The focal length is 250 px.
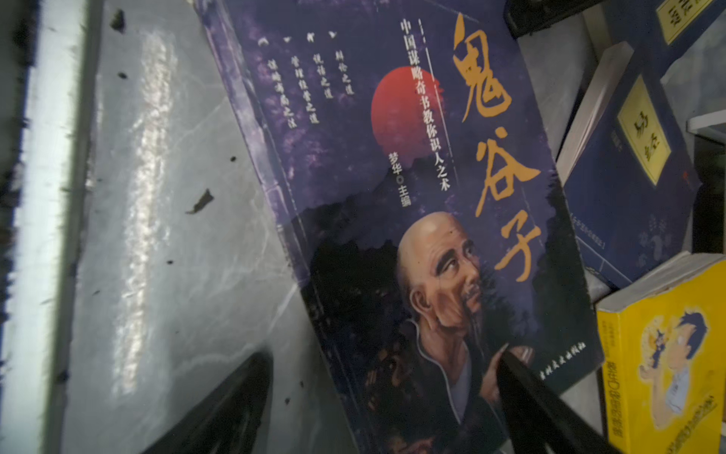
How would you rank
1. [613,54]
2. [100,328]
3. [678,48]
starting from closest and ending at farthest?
[100,328], [613,54], [678,48]

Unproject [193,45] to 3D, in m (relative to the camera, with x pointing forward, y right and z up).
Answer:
(0.086, -0.063, 0.055)

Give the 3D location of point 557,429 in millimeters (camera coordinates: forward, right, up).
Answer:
(61, 42, -47)

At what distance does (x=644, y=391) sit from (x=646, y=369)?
0.64 inches

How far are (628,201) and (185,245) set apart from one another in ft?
0.898

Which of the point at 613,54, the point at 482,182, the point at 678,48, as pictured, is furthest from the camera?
the point at 678,48

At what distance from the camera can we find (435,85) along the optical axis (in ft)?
0.367

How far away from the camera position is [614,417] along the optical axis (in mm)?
194

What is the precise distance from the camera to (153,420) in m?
0.083

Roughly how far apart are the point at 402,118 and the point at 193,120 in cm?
7.5

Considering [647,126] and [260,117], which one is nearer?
[260,117]

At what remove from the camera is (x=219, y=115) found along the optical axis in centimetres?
8.9

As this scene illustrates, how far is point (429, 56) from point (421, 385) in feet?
0.441

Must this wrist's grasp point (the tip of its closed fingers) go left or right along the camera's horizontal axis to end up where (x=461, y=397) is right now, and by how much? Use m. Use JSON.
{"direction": "right", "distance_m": 0.040}

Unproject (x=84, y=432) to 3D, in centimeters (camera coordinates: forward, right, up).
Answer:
(7.6, -8.8, -5.9)

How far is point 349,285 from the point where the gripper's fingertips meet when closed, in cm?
2.9

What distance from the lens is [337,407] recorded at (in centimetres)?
10.9

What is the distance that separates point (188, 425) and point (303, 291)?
4.3cm

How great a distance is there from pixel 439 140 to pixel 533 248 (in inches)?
3.07

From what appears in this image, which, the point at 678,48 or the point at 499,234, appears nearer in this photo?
the point at 499,234

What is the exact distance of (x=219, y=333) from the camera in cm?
9.1

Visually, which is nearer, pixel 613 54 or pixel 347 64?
pixel 347 64

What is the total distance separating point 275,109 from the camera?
8.8 centimetres

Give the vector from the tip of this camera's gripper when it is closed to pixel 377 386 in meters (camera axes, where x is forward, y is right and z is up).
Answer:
(0.010, 0.000, -0.014)

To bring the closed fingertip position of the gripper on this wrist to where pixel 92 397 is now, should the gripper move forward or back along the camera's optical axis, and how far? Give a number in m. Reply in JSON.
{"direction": "back", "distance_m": 0.017}

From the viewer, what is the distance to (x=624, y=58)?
0.567 feet

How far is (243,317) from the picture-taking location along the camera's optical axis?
94 mm
